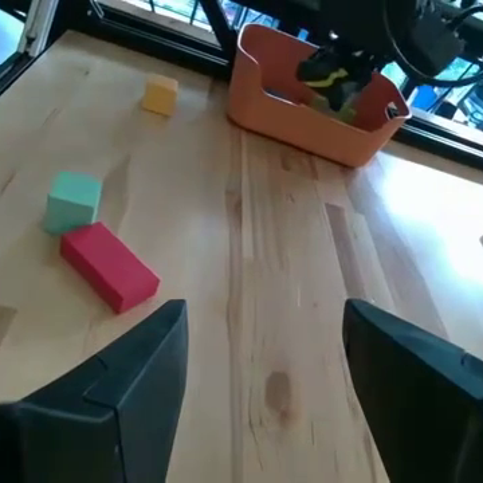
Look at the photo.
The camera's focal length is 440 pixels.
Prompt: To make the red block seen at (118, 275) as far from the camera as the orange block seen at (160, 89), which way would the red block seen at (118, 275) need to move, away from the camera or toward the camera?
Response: away from the camera

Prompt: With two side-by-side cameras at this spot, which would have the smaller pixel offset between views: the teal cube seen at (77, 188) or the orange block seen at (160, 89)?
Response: the orange block

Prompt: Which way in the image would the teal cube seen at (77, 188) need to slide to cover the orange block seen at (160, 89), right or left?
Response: right

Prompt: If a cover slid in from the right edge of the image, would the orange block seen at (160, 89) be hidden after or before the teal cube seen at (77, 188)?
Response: before

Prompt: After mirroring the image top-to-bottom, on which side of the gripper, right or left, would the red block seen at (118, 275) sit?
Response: left

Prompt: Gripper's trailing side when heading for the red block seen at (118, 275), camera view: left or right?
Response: right

